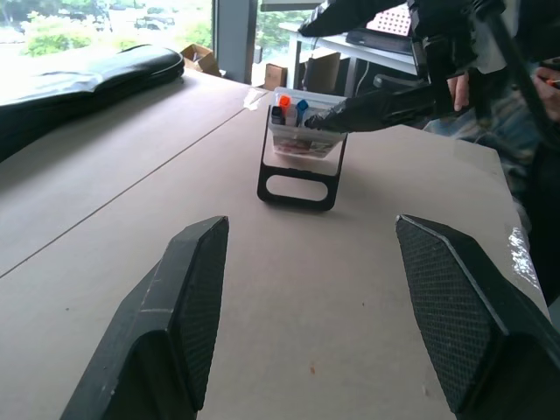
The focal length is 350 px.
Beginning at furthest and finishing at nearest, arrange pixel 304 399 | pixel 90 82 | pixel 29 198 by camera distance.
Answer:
pixel 90 82
pixel 29 198
pixel 304 399

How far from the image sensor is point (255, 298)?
246 mm

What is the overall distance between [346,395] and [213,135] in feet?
1.133

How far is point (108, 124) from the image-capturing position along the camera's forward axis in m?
0.435

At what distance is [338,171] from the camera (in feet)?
1.082

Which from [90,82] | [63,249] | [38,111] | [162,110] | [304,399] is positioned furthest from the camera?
[162,110]

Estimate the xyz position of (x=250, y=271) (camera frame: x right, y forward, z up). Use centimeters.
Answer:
(-2.2, 26.6, -4.6)

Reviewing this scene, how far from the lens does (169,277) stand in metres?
0.067

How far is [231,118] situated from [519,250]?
38.3 centimetres

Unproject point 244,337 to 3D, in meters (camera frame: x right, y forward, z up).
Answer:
(-0.022, 0.220, -0.080)

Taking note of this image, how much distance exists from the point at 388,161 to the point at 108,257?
33.8cm

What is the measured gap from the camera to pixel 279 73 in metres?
1.393

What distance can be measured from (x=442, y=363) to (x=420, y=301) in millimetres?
16

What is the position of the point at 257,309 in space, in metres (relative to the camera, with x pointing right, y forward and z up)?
(-0.015, 0.239, -0.068)

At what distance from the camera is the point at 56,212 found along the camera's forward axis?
296mm

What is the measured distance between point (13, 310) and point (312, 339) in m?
0.191

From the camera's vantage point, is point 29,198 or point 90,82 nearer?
point 29,198

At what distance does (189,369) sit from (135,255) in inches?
8.76

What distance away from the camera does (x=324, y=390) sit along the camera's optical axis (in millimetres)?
199

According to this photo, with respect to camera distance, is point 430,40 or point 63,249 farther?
point 63,249

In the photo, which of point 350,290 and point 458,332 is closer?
point 458,332

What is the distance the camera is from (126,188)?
0.335 metres

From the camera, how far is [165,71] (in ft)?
1.786
